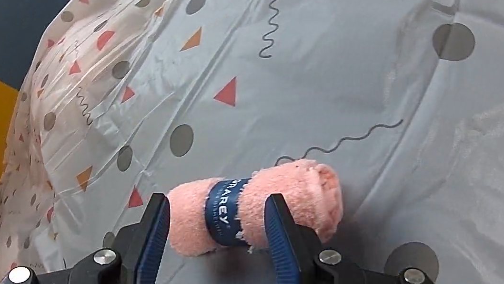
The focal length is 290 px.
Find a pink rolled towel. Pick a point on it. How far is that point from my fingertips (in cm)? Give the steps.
Where the fingertips would meet: at (218, 203), depth: about 12.9 cm
Pink rolled towel: at (305, 199), depth: about 13.6 cm
Ahead = object depth - fingertip depth = 13.6 - 12.9 = 0.7 cm
Right of the fingertips: about 4.3 cm
Down from the fingertips: about 0.2 cm
Total distance = sqrt(ahead^2 + right^2 + down^2) = sqrt(0.7^2 + 4.3^2 + 0.2^2) = 4.4 cm
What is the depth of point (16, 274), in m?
0.062
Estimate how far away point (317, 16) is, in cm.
21.3
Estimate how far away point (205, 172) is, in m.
0.240
